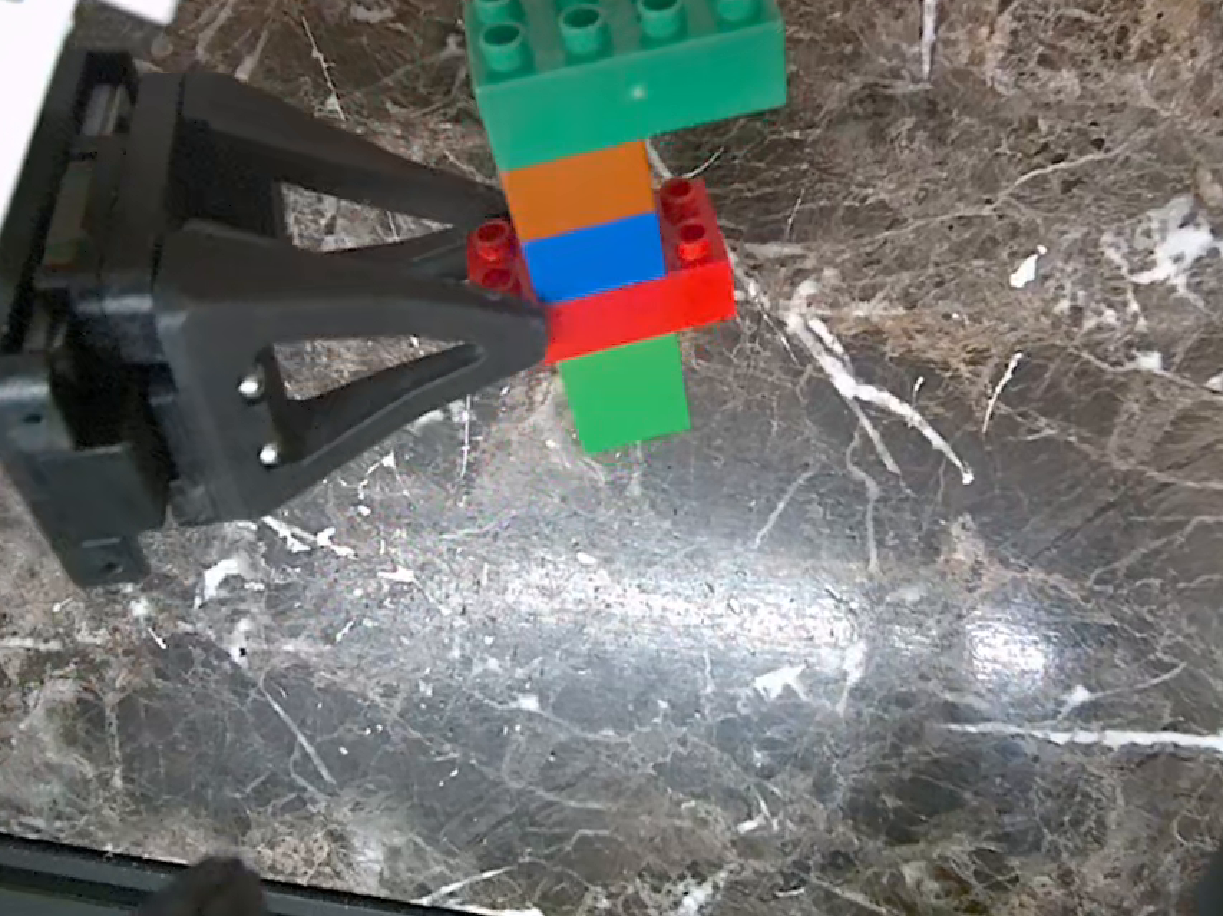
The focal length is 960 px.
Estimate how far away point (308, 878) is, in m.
0.39
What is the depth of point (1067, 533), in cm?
33.0
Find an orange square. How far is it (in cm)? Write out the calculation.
Pixel: (591, 189)
Opposite edges: (511, 207), (648, 176)
Size in pixels = sqrt((648 - 511)^2 + (207 - 176)^2) = 140 px
Actual size: about 3.1 cm
Distance from the camera = focal length * actual size / size in pixels = 960 * 3.1 / 140 = 21.3 cm
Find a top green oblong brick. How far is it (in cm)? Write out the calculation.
Pixel: (562, 99)
Opposite edges: (474, 81), (780, 18)
Size in pixels = sqrt((780 - 474)^2 + (81 - 18)^2) = 312 px
Actual size: about 6.3 cm
Distance from the camera = focal length * actual size / size in pixels = 960 * 6.3 / 312 = 19.4 cm
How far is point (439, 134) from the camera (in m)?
0.34
